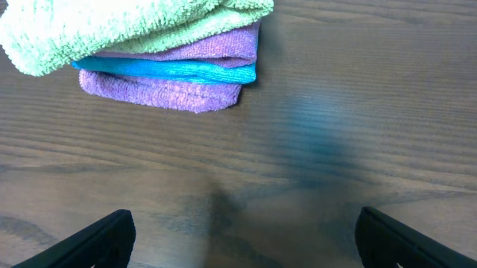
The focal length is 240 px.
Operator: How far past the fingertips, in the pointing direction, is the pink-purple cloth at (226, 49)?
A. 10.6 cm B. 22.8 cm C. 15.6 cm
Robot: A. 10.6 cm
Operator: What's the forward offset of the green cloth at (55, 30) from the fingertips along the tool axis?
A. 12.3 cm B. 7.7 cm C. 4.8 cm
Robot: B. 7.7 cm
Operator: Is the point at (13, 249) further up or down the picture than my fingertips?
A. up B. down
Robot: B. down
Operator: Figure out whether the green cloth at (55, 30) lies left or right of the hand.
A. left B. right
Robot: A. left
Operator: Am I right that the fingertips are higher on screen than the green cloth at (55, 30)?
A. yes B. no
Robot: B. no
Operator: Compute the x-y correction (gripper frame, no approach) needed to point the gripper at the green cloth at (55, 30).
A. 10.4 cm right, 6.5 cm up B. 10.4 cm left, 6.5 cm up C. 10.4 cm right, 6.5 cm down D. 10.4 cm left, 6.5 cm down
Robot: B. 10.4 cm left, 6.5 cm up
